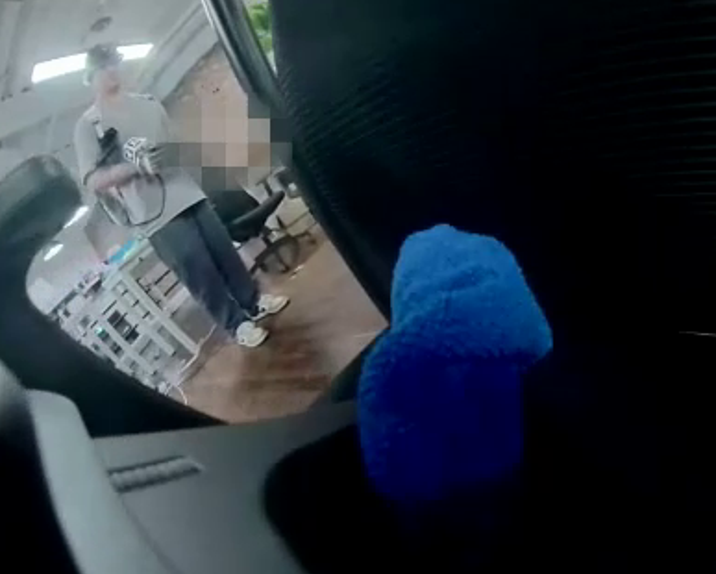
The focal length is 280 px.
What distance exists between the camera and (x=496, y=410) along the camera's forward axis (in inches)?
2.55

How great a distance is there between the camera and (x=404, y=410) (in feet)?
0.222

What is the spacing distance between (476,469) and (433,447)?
0.044 ft

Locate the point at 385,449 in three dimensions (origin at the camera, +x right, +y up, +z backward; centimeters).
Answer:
(0.5, -4.2, -6.9)

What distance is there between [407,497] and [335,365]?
1.043 meters

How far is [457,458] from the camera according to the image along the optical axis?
0.065m

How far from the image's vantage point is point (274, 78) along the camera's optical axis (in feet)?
1.032

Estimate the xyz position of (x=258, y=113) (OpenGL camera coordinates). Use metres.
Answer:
(-0.144, 0.218, -0.339)

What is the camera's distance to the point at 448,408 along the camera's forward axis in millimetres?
66

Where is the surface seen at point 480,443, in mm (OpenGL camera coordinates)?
(29, -42, -64)

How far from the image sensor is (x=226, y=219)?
6.736ft

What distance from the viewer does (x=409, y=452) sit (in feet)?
0.221

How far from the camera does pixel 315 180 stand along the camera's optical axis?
367 mm

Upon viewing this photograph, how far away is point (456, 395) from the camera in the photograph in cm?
6.6
